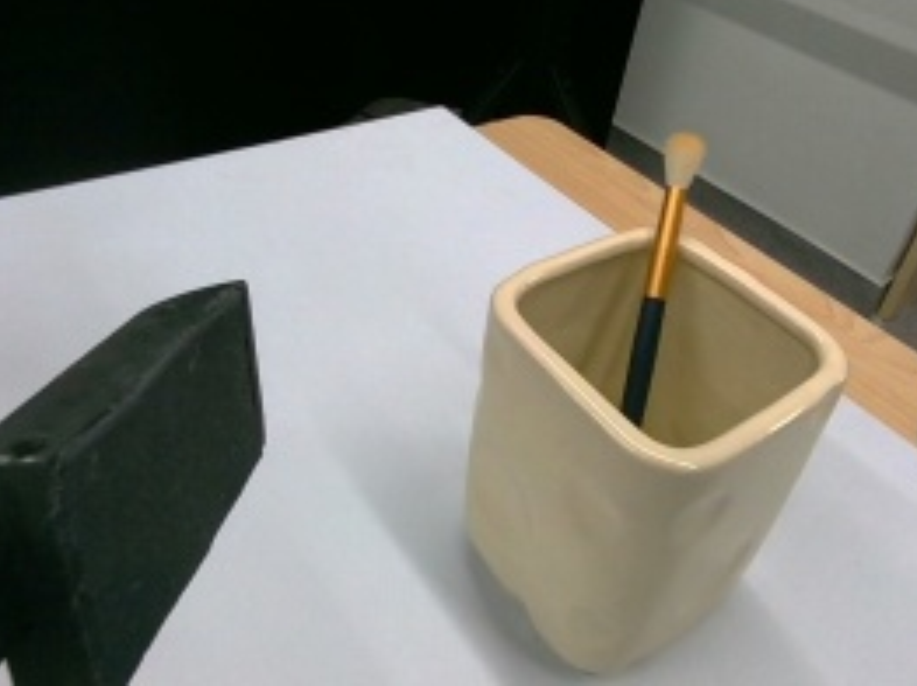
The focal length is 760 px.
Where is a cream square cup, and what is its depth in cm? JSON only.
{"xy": [624, 512], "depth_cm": 18.0}
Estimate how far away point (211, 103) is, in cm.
106.9
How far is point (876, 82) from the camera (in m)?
1.332
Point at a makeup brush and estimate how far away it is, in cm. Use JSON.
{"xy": [684, 145], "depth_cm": 23.6}
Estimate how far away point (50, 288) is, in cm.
34.6
